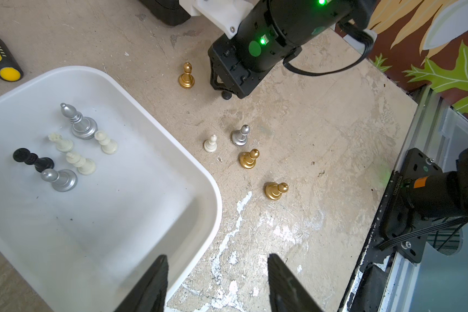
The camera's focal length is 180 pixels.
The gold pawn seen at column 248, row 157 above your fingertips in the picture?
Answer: yes
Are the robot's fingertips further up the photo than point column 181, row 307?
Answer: yes
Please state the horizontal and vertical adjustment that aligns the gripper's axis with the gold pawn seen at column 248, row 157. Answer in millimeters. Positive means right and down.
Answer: +42, +32
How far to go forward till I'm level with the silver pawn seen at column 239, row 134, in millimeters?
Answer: 206
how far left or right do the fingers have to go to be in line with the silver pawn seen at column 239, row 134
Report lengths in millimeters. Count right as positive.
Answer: +30
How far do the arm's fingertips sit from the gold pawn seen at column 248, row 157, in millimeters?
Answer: 192
